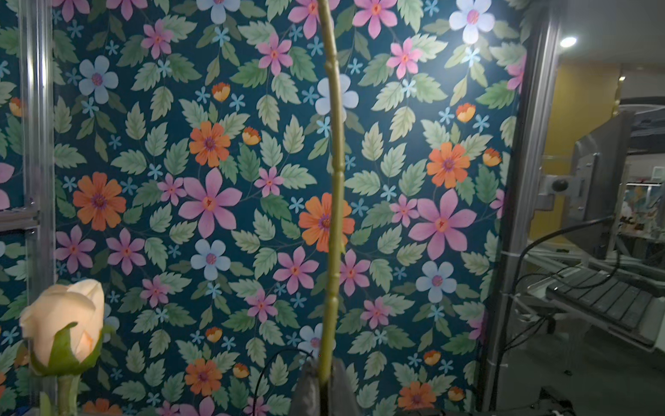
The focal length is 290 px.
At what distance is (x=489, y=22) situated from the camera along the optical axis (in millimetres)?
576

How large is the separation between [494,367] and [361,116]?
22.77 inches

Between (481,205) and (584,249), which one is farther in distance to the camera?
(481,205)

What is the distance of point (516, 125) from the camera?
1.963 feet

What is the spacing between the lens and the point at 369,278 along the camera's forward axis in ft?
2.09

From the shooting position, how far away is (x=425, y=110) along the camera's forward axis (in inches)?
23.43

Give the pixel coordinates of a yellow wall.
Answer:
[576, 100]

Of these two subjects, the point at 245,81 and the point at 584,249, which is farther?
the point at 245,81

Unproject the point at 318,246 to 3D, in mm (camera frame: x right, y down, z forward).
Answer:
(-34, 80, 632)

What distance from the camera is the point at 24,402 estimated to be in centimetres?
61.7

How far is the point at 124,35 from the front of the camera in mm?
589

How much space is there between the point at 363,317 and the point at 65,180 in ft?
2.37

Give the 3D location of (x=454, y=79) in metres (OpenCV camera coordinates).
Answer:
(0.244, -0.240, 0.588)

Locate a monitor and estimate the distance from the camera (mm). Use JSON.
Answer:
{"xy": [594, 184], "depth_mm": 496}

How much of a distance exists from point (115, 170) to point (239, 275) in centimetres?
34.4

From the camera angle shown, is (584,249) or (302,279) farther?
(302,279)

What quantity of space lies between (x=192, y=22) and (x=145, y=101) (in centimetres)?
18.1

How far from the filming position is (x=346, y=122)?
60.0 centimetres

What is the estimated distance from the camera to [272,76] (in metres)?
0.59
